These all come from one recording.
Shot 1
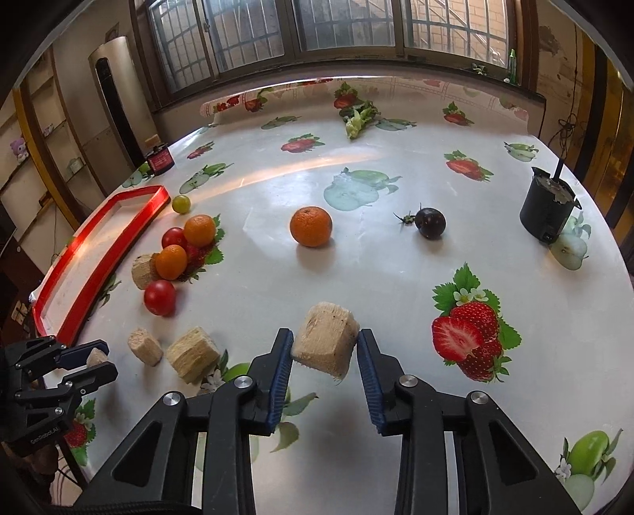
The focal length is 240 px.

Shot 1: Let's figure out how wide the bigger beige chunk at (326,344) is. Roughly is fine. 28 mm
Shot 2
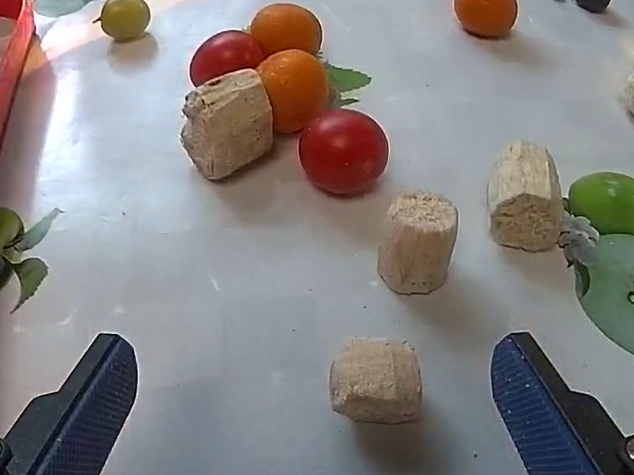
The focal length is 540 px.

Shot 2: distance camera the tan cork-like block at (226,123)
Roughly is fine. 190 mm
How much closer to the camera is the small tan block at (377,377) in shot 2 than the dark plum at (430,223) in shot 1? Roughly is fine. 59 mm
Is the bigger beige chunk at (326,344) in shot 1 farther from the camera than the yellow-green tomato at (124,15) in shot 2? no
